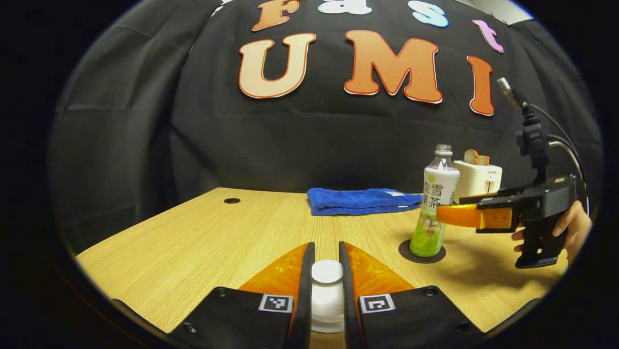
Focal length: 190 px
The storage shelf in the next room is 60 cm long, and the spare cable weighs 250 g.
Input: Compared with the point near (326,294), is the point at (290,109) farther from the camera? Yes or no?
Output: Yes
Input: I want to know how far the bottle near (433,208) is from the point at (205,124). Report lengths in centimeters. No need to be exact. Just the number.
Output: 85
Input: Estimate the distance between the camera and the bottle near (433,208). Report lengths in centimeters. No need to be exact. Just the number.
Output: 25
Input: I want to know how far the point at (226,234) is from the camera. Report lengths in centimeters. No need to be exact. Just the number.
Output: 38
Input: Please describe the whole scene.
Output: A light wooden table stands in front of a black cloth backdrop with colorful letters on it. A folded blue cloth, a clear bottle with green at the bottom and a white toaster-like object are on the table. A gripper with orange fingers is in the foreground around a white object, and a hand holds another gripper at the right by the bottle.
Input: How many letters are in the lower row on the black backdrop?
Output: There are three letters in the lower row.
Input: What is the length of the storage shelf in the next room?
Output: 60 cm
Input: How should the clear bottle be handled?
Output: Grip it gently around the middle and keep it upright so it doesn't get crushed or tip over.
